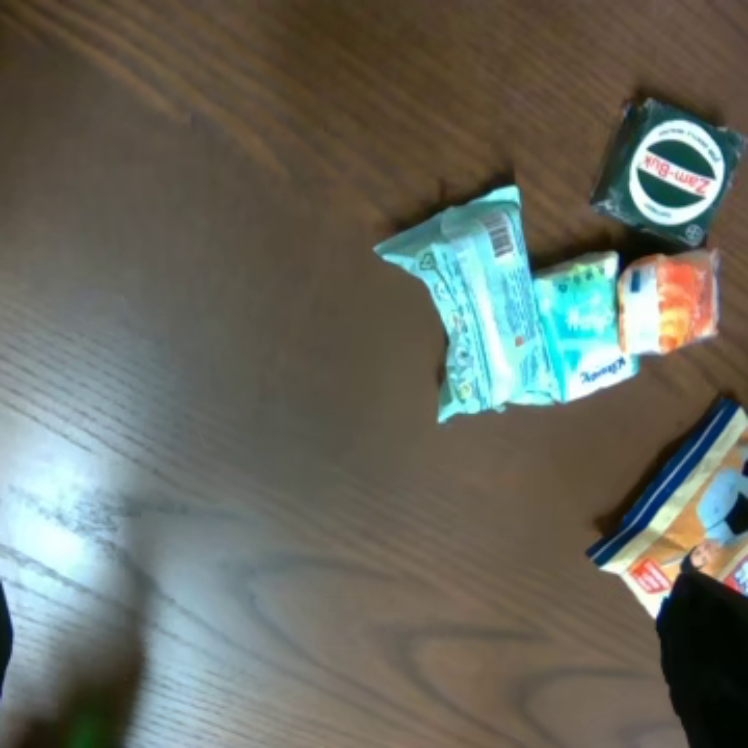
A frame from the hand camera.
[request] How far is the teal packet at (x=464, y=250) from the end of the gripper fingers? Report lengths in centimeters. Digits only.
[reply] 28.0
[request] Find the left/right offset of the snack bag at (x=668, y=283) relative to the tips of the gripper. Report lengths in centimeters.
[reply] 17.8 right
[request] Along the gripper's forward direction, how far do the fingertips have left to the snack bag at (x=668, y=283)? Report lengths in centimeters. Digits only.
[reply] 26.8
